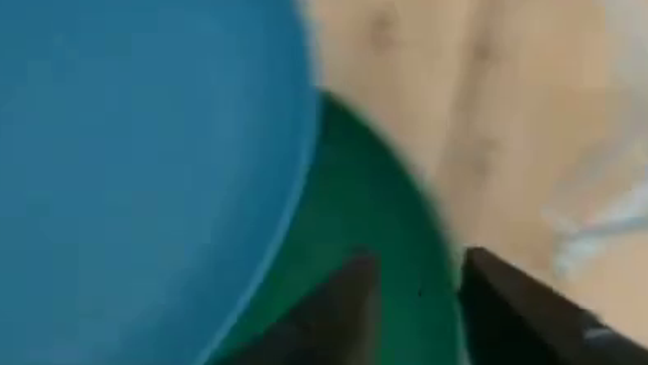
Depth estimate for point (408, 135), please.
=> 28.5 centimetres
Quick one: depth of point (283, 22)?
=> 21.4 centimetres
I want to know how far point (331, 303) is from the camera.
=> 7.6 centimetres
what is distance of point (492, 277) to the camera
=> 8.6 centimetres
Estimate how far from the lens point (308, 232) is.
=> 27.7 centimetres
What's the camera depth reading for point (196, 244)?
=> 21.2 centimetres
